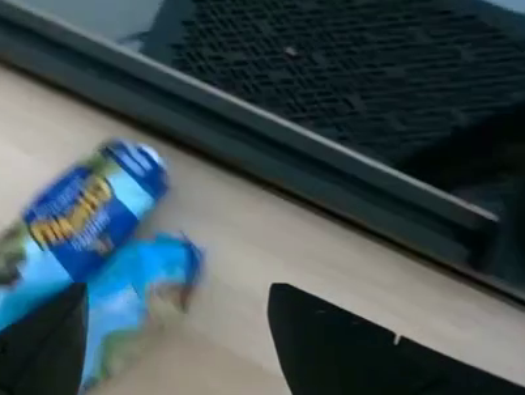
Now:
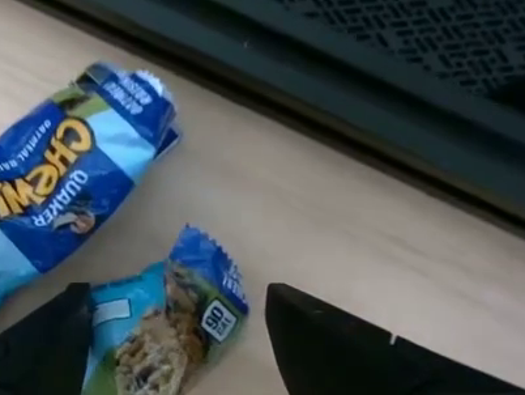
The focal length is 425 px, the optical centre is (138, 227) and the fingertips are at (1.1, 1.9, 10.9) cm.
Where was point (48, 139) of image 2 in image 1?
[82, 192]
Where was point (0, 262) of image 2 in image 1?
[49, 272]
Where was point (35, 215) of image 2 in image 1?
[73, 241]
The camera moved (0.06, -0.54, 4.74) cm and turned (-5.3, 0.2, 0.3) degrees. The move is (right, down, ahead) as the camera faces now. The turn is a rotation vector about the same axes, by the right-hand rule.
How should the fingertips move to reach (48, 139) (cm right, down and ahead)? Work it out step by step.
Match in image 1: (82, 192)
Lens distortion: small
Without the rotation = (82, 192) rotated by (5.3, -0.2, -0.3) degrees = (80, 152)
Parallax in x = 80 - 48 = 32 px
Pixels from centre = 80 - 138 = -58 px
Depth = (focal length * move right - pixels from centre * move ahead) / parallax = (425 * 0.06 - (-58) * 4.74) / 32 = (25.5 - (-274.92)) / 32 = 300.42 / 32 = 9.4 cm
Right of the camera = (x - centre x) * depth / focal length = (48 - 138) * 9.4 / 425 = -2.0 cm
Down from the camera = (y - centre y) * depth / focal length = (139 - 227) * 9.4 / 425 = -1.9 cm
From the fingertips = (right, down, depth) - fingertips = (-2.0, -1.9, 9.4) - (1.1, 1.9, 10.9) = (-3.1, -3.8, -1.5) cm
If I closed now, would that point be between the fingertips? no
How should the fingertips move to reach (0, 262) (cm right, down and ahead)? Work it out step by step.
Match in image 1: (49, 272)
Lens distortion: small
Without the rotation = (49, 272) rotated by (5.3, -0.2, -0.3) degrees = (48, 233)
Parallax in x = 48 - 0 = 48 px
Pixels from centre = 48 - 138 = -90 px
Depth = (focal length * move right - pixels from centre * move ahead) / parallax = (425 * 0.06 - (-90) * 4.74) / 48 = (25.5 - (-426.6)) / 48 = 452.1 / 48 = 9.4 cm
Right of the camera = (x - centre x) * depth / focal length = (0 - 138) * 9.4 / 425 = -3.1 cm
Down from the camera = (y - centre y) * depth / focal length = (262 - 227) * 9.4 / 425 = 0.8 cm
From the fingertips = (right, down, depth) - fingertips = (-3.1, 0.8, 9.4) - (1.1, 1.9, 10.9) = (-4.2, -1.1, -1.5) cm
If I closed now, would that point be between the fingertips? maybe
